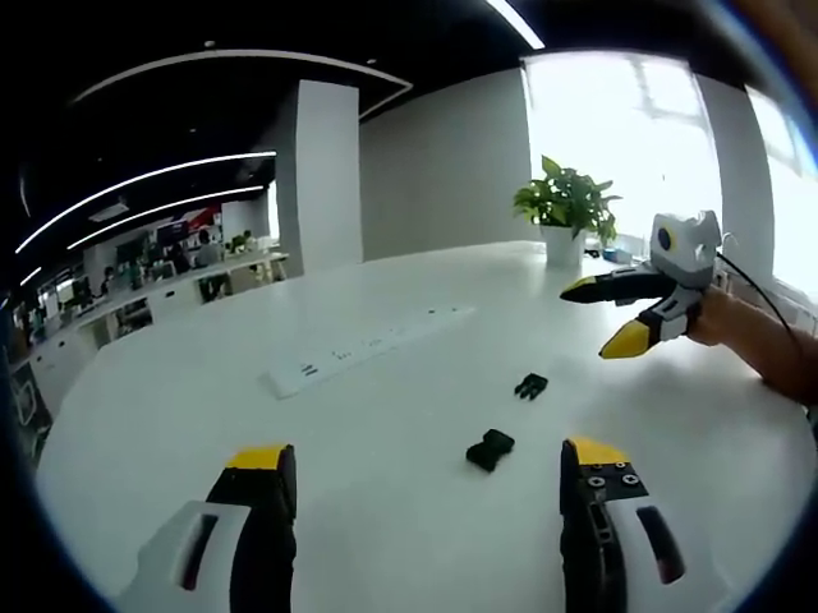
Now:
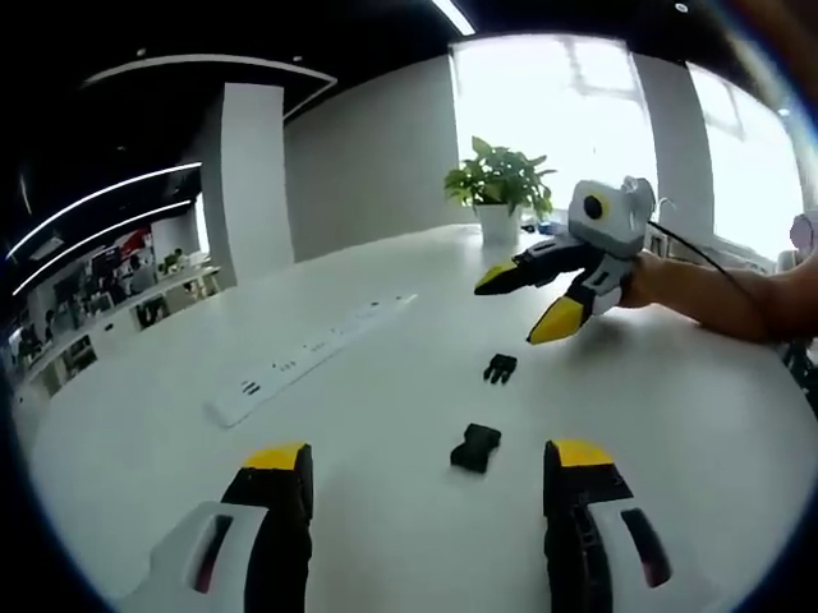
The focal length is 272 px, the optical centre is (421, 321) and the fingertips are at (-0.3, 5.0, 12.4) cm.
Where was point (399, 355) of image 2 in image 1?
[446, 361]
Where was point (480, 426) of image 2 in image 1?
[499, 432]
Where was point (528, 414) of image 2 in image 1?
[548, 430]
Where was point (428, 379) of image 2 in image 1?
[466, 386]
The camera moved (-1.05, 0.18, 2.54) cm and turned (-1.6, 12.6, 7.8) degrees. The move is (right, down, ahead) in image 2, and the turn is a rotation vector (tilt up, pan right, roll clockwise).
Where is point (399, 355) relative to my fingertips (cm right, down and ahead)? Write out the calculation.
Same point in image 1: (446, 361)
Lens distortion: small
Without the rotation = (446, 361) rotated by (1.6, -12.6, -7.8) degrees = (391, 354)
Parallax in x = 391 - 399 = -8 px, too small to triangulate
Depth ≈ 24.6 cm
Right of the camera = (x - centre x) × depth / focal length = (399 - 421) × 24.6 / 272 = -2.0 cm
Down from the camera = (y - centre y) × depth / focal length = (355 - 321) × 24.6 / 272 = 3.1 cm
From the fingertips = (right, down, depth) - fingertips = (-2.0, 3.1, 24.6) - (-0.3, 5.0, 12.4) = (-1.7, -1.9, 12.2) cm
Between the fingers? no
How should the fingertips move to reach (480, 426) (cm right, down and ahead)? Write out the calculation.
Same point in image 1: (499, 432)
Lens distortion: too large to triangulate
Depth ≈ 14.9 cm
Right of the camera ≈ 3.5 cm
Down from the camera ≈ 6.2 cm
From the fingertips = (right, down, depth) - fingertips = (3.5, 6.2, 14.9) - (-0.3, 5.0, 12.4) = (3.8, 1.2, 2.5) cm
Between the fingers? no
